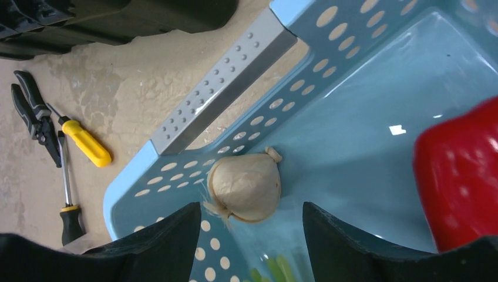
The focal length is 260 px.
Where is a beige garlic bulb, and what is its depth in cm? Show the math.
Position in the image: (244, 189)
Edge pixels: (208, 190), (280, 182)
Size in the image = √((280 − 208)² + (190 − 182)²) = 72 px
Actual size ≈ 4.5 cm
Depth = focal length × actual size ÷ size in the image = 260 × 4.5 ÷ 72 = 16.2 cm
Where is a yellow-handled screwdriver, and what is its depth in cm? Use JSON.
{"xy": [94, 150], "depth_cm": 27.6}
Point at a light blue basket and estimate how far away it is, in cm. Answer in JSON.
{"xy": [394, 71], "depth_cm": 13.9}
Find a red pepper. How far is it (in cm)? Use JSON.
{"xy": [455, 158], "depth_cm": 9.0}
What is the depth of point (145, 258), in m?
0.073
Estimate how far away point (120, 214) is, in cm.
14.8
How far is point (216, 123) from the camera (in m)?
0.207
